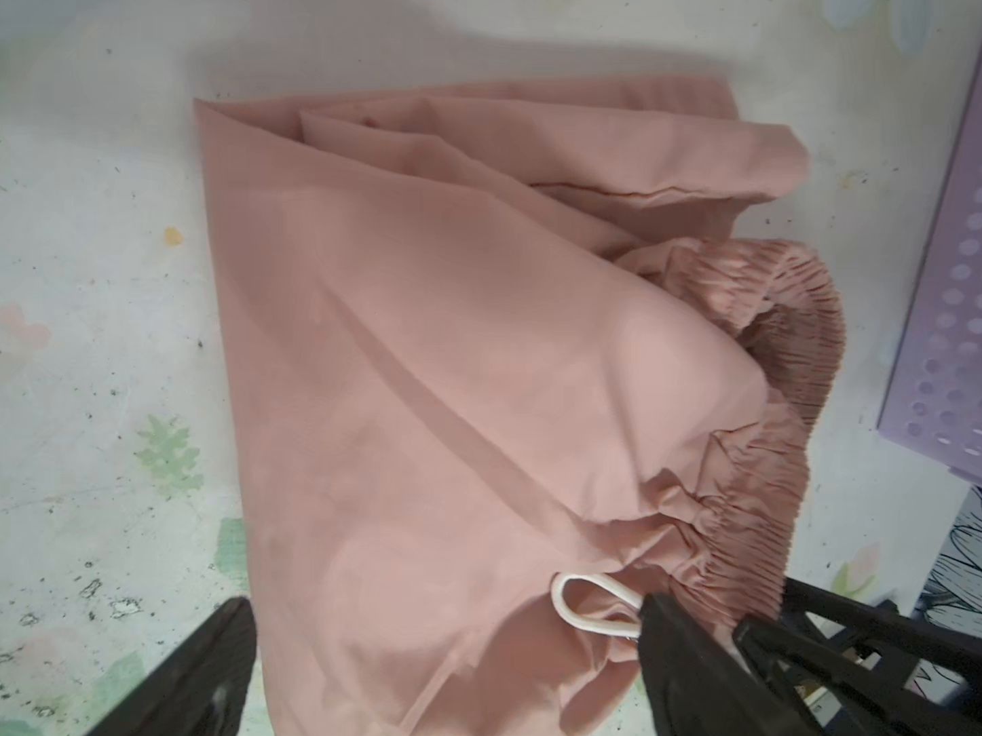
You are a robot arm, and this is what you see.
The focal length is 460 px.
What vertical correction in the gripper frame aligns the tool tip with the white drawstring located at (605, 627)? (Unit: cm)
Down 10.8 cm.

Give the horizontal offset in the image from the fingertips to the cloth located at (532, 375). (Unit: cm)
Right 2.7 cm.

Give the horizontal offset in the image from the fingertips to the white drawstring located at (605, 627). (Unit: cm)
Right 7.3 cm.

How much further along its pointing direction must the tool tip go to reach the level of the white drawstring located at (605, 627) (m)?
0.076 m.

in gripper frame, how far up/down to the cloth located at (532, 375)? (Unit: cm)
Up 2.0 cm.

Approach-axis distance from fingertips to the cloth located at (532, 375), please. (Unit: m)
0.066 m.

